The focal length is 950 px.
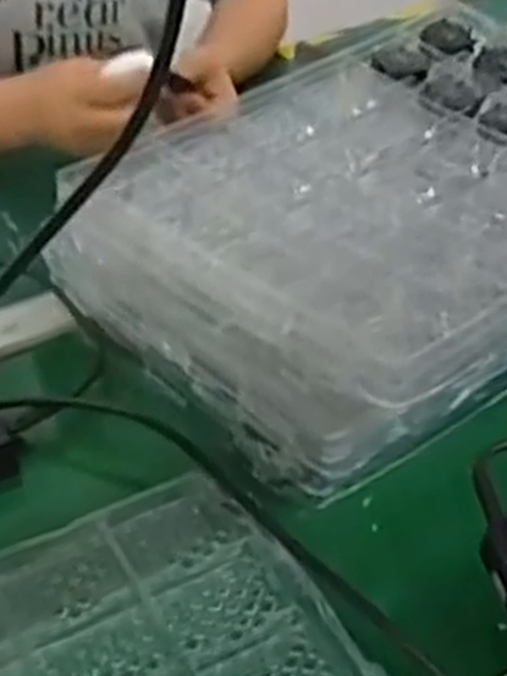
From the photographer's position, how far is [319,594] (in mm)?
509

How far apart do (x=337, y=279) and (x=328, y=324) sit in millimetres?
62

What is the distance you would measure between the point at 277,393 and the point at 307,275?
7.6 cm

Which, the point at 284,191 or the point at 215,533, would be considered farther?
the point at 284,191

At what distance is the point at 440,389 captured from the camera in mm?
554

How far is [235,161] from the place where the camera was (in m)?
0.715

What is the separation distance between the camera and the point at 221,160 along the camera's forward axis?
717 mm

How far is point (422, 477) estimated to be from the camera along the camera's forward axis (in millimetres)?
715

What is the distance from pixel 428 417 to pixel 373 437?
0.135ft

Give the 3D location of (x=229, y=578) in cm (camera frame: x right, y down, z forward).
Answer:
(-1.4, 13.8, 53.1)

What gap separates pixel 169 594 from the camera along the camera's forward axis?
1.726ft

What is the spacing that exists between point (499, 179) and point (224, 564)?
0.361 meters

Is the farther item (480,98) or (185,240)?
(480,98)

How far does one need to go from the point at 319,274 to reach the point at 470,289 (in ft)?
0.305

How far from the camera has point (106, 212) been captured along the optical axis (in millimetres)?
641

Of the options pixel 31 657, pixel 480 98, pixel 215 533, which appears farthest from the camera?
pixel 480 98

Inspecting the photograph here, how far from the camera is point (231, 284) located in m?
0.578

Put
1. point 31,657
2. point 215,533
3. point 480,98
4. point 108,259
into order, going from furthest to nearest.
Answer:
point 480,98, point 108,259, point 215,533, point 31,657

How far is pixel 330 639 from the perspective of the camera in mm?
488

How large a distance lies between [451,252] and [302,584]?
0.785 ft

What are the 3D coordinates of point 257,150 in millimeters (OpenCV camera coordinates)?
(3, -136, 731)

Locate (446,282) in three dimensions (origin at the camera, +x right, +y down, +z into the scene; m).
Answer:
(0.118, -0.032, 0.587)
